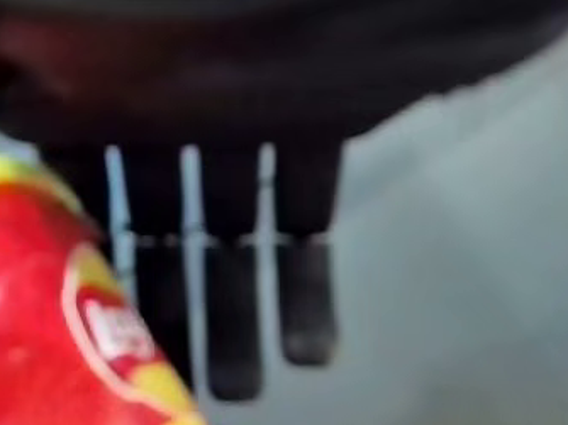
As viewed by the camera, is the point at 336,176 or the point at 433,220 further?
the point at 433,220

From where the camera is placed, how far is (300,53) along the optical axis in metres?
0.062

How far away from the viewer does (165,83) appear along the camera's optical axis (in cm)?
6.4

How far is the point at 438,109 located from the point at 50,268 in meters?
0.258

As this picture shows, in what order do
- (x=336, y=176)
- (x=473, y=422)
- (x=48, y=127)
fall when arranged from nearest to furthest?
(x=48, y=127), (x=336, y=176), (x=473, y=422)

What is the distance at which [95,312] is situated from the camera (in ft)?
0.276

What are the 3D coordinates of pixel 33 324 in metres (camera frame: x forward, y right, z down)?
(0.078, -0.041, 0.018)

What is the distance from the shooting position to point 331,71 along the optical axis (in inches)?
2.61

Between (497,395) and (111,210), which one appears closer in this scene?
(111,210)

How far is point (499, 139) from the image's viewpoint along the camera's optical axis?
295 mm

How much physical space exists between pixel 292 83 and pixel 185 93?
0.045 ft

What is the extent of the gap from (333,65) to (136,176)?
47 millimetres

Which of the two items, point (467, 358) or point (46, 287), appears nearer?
point (46, 287)

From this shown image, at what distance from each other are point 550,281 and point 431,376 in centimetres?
7.8

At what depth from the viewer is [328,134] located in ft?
0.260

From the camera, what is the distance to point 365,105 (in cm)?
7.3

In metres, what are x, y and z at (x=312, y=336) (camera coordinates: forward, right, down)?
(0.113, 0.006, 0.028)

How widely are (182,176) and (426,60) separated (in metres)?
0.051

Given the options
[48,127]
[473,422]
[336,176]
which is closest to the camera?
[48,127]

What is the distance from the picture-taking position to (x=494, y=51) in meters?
0.068

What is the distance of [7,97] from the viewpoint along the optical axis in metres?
0.062

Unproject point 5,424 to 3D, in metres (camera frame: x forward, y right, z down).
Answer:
(0.074, -0.043, 0.033)
